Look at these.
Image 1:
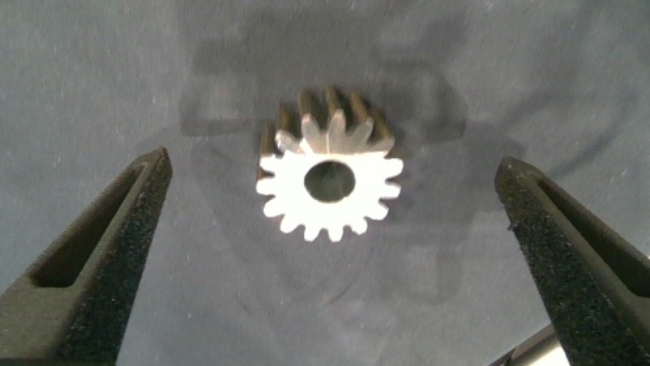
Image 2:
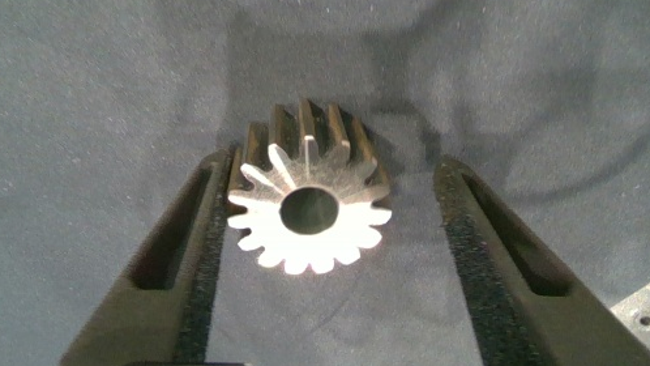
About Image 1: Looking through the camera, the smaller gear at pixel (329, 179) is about 12.8 cm away.
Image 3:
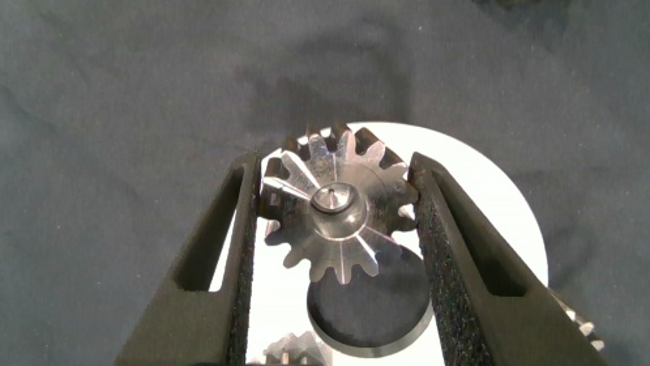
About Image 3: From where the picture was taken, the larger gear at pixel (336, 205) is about 11.5 cm away.
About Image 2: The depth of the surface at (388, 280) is 16.0 cm.
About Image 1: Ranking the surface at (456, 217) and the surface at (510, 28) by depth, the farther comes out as the surface at (456, 217).
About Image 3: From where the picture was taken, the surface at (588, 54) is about 16.2 cm away.
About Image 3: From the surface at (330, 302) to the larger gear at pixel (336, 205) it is 7.3 cm.
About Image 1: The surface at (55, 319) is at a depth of 6.7 cm.
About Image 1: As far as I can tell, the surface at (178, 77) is 12.8 cm from the camera.
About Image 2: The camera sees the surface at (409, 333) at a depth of 17.7 cm.
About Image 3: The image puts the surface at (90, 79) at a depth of 14.9 cm.
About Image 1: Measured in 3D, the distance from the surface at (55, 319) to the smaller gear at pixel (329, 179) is 7.9 cm.
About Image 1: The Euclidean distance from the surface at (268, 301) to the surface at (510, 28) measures 13.5 cm.
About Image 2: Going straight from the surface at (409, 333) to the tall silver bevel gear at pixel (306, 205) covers 9.3 cm.
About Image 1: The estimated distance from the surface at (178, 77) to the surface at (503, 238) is 13.7 cm.
